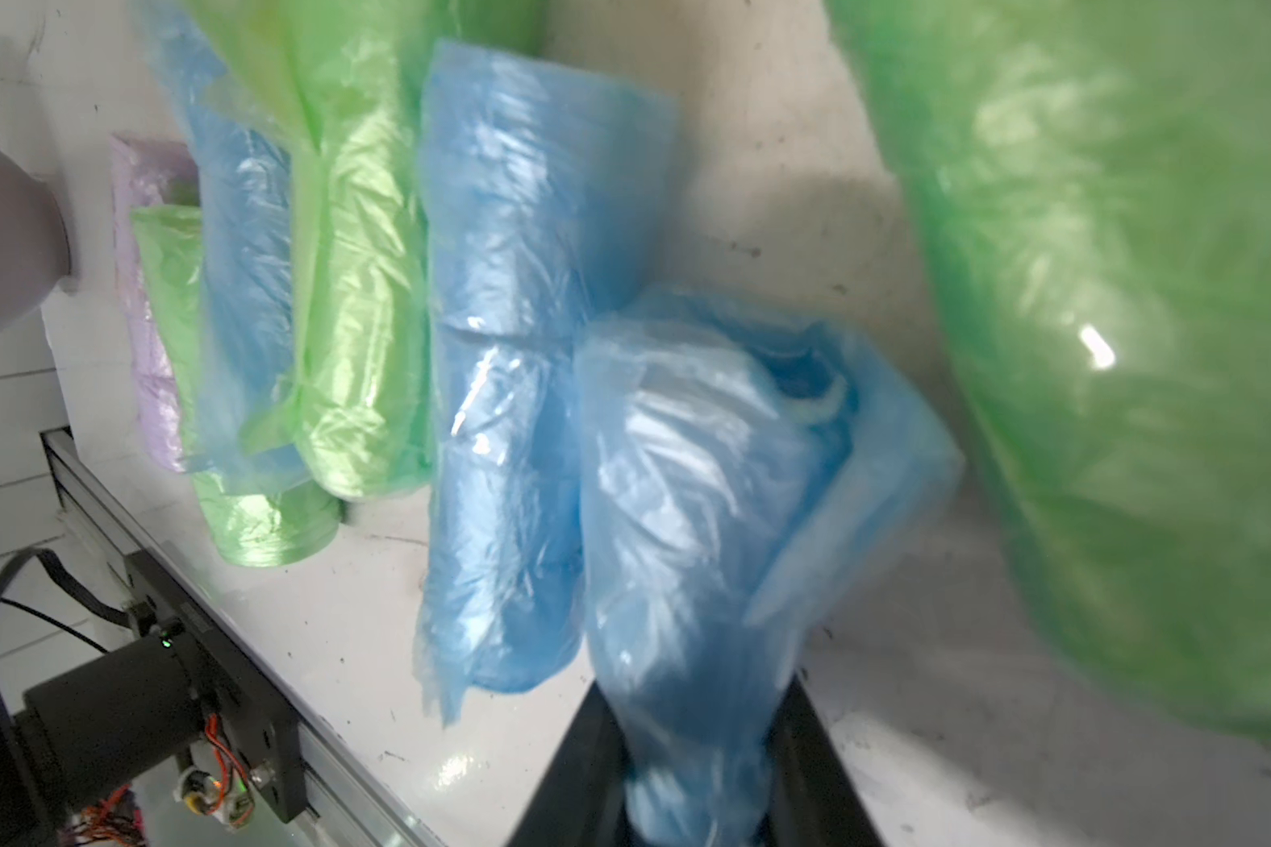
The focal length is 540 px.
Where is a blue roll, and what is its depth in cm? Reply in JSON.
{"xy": [548, 143], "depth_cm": 7.3}
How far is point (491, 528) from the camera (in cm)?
8.7
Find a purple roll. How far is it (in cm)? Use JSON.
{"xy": [151, 164], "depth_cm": 16.5}
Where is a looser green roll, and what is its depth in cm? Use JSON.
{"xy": [1210, 284], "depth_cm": 4.0}
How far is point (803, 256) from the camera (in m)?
0.085
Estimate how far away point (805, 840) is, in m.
0.062
